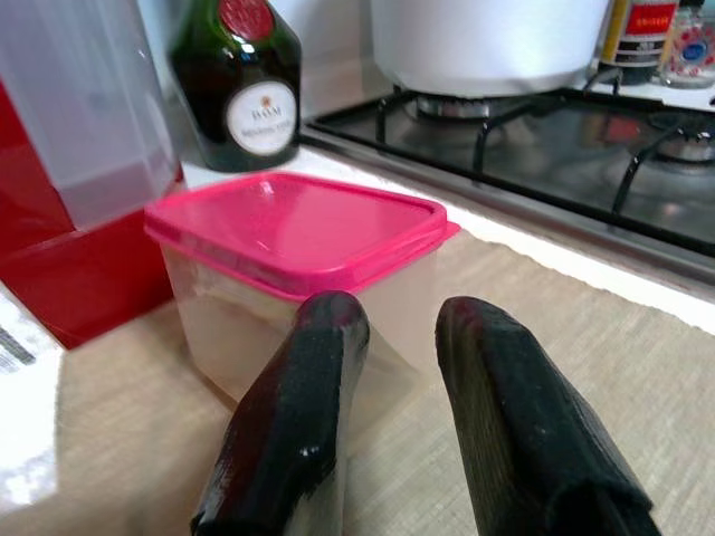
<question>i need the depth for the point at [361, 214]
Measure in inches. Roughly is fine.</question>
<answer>about 7 inches</answer>
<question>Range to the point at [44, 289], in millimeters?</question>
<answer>about 184 millimeters</answer>
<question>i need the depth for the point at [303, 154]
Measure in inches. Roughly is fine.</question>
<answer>about 16 inches</answer>
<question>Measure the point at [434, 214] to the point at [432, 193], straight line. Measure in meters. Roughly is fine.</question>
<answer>about 0.18 meters</answer>
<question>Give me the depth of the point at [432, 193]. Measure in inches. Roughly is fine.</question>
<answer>about 13 inches</answer>
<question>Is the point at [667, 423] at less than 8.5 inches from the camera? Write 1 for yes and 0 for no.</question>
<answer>1</answer>
